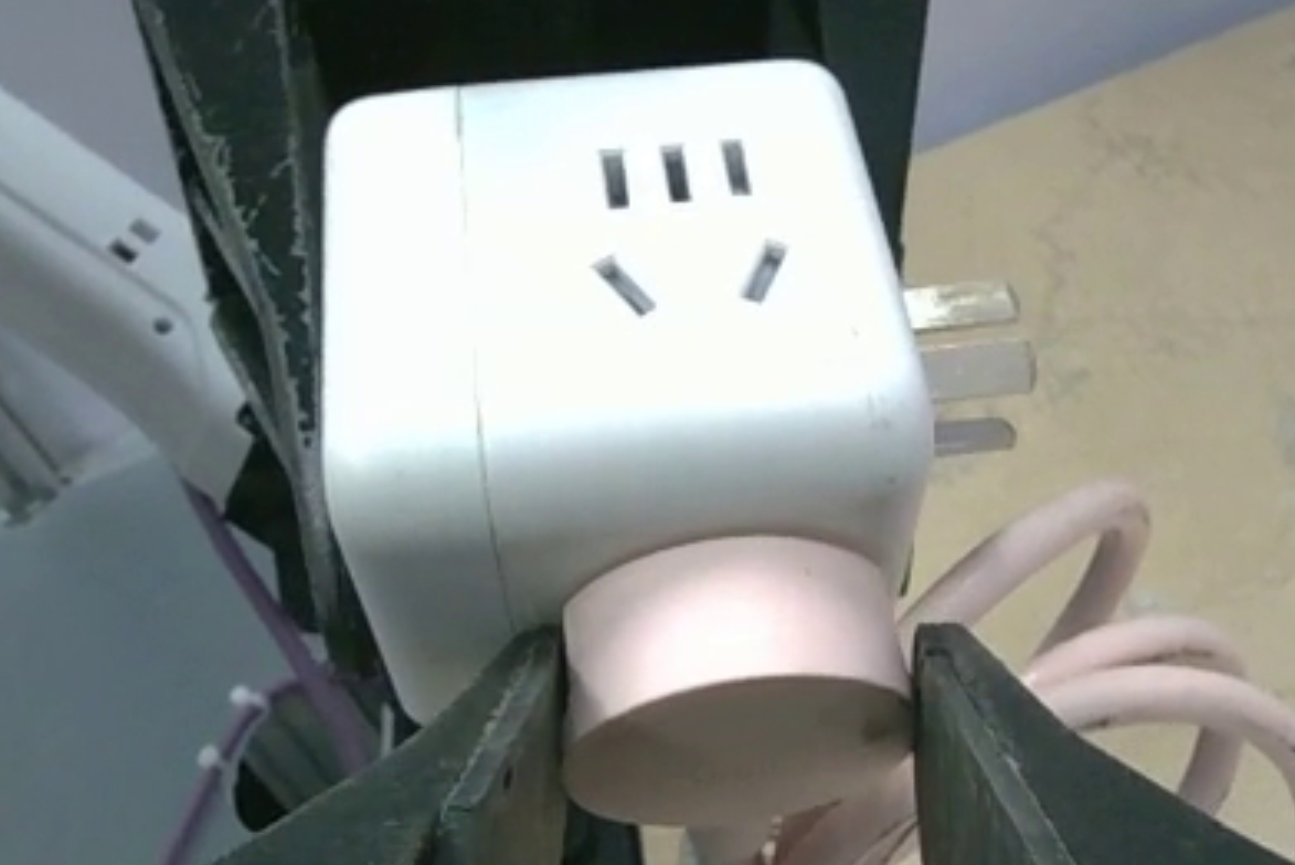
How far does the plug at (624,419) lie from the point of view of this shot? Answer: Roughly 13.2 cm.
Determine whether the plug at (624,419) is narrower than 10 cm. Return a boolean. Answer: true
